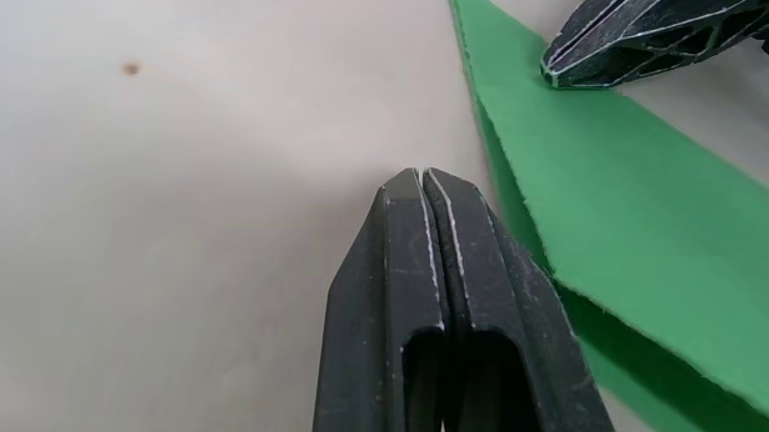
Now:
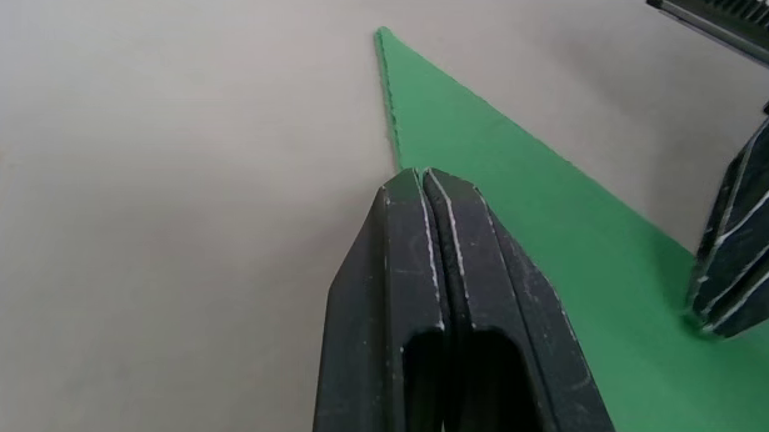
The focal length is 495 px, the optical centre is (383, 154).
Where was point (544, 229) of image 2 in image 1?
[619, 151]
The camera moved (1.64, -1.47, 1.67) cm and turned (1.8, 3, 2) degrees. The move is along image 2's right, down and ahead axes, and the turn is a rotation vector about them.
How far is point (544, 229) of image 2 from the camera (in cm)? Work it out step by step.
Same point in image 1: (619, 151)
Lens distortion: small
Without the rotation = (619, 151) rotated by (-1.8, -3, -2) degrees = (588, 159)
Disparity in y = 159 - 229 = -70 px
Pixels from centre = 159 - 154 = 5 px
Depth = (focal length * move down - pixels from centre * move ahead) / disparity = (495 * (-1.47) - 5 * 1.67) / (-70) = (-727.65 - 8.35) / (-70) = -736 / (-70) = 10.5 cm
